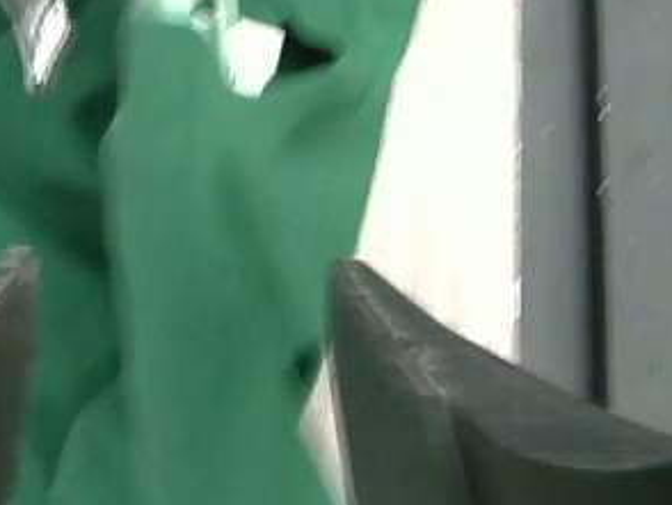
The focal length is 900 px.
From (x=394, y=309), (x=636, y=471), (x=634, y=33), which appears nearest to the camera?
(x=636, y=471)

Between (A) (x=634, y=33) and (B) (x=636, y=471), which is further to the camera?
(A) (x=634, y=33)

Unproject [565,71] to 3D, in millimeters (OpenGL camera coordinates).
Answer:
(91, 73, -369)

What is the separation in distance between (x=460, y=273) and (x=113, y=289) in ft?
0.441

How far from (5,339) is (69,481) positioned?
220 mm

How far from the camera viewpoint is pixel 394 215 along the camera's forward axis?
1.182 feet

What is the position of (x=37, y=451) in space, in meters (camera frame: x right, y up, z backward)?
(-0.111, -0.074, -0.329)

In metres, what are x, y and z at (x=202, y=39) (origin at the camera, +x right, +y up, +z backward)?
(-0.025, 0.040, -0.164)

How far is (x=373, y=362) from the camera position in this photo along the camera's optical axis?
11.8cm

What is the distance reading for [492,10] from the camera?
363mm

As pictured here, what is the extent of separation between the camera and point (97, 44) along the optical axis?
31.6 cm

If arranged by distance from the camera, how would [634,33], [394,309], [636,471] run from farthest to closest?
[634,33]
[394,309]
[636,471]

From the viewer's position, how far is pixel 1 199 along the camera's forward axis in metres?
0.304

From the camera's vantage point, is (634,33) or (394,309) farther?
(634,33)

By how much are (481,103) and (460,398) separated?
0.284 metres

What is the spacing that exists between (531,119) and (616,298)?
0.076 metres

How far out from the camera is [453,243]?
36.2 centimetres

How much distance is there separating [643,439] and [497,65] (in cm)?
29.9

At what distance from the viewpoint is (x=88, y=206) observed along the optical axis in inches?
13.11

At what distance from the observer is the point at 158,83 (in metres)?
0.162

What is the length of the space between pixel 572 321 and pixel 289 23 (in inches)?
6.29

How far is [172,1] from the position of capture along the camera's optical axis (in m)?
0.160
